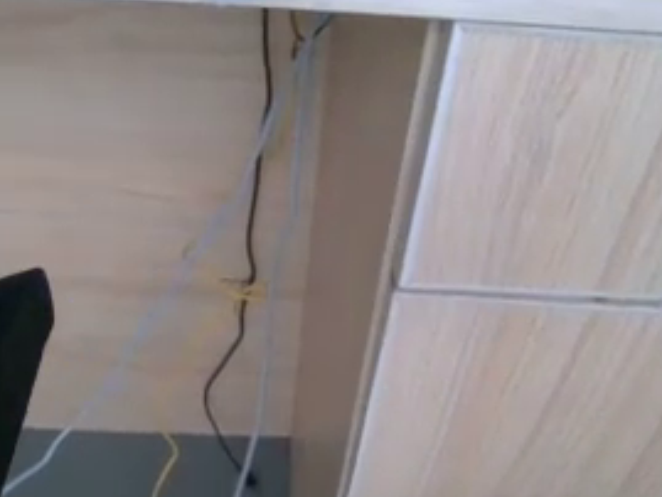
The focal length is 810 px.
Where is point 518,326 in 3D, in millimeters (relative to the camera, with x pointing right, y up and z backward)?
(98, -42, -427)

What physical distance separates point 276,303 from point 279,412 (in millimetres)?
230

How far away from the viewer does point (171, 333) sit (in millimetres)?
1153

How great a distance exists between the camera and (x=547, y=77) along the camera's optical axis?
0.340 m

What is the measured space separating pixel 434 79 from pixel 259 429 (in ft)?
3.313

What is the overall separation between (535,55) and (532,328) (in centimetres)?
15.2

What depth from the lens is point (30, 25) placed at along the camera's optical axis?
863 mm

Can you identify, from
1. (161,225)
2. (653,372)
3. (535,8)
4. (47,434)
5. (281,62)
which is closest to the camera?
(535,8)

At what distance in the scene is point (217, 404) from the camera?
4.078ft

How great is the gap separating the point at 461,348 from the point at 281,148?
0.549 metres

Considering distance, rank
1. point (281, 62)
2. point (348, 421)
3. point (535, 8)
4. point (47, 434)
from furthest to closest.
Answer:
point (47, 434) > point (281, 62) > point (348, 421) > point (535, 8)

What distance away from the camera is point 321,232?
2.631ft

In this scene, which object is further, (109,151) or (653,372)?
(109,151)

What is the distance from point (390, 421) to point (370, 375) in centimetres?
3.8

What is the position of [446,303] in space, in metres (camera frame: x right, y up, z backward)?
(0.060, -0.030, -0.422)

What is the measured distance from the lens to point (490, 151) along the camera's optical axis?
0.362 metres

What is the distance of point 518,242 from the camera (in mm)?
393

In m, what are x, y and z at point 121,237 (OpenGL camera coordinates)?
(-0.260, 0.009, -1.041)

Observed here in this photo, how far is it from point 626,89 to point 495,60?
0.179 feet

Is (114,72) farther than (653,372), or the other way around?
(114,72)

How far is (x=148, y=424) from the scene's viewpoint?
1287 mm

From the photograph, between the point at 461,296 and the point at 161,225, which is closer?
the point at 461,296

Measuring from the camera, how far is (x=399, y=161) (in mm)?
393
